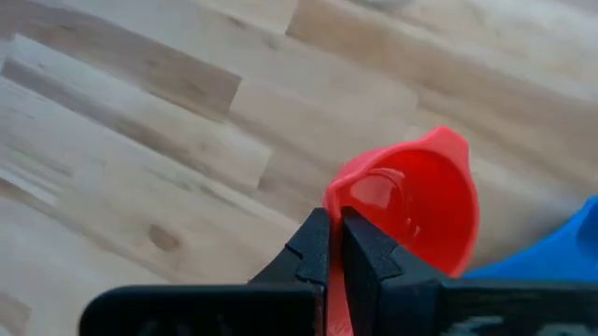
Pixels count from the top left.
- Between the red cup located at x=410, y=202 and the spot at pixel x=170, y=264, which is at greater depth?
= spot at pixel x=170, y=264
- Between the spot at pixel x=25, y=37 and the spot at pixel x=580, y=78, which is at greater depth?
= spot at pixel x=25, y=37
- Between the spot at pixel x=389, y=23 and the spot at pixel x=8, y=99, which is at greater depth?
= spot at pixel x=8, y=99
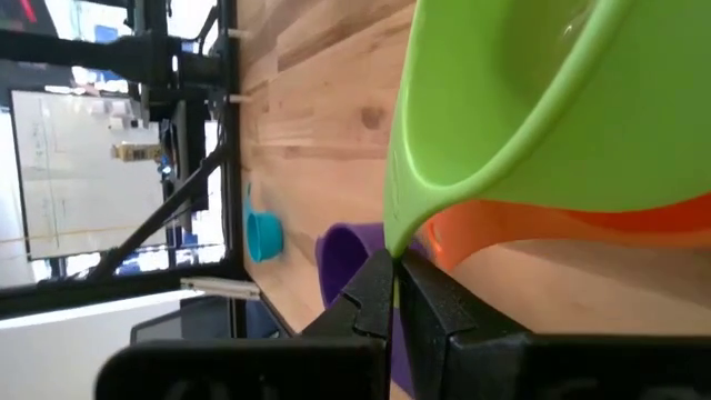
- Between the spot at pixel x=66, y=117 and the spot at pixel x=531, y=316, which is at greater depth?
= spot at pixel x=66, y=117
- Between the spot at pixel x=396, y=95 and the orange cup located at x=522, y=227, which is at greater depth?
= spot at pixel x=396, y=95
- Between the spot at pixel x=133, y=291 and the spot at pixel x=19, y=130, which is at greater depth?
= spot at pixel x=19, y=130
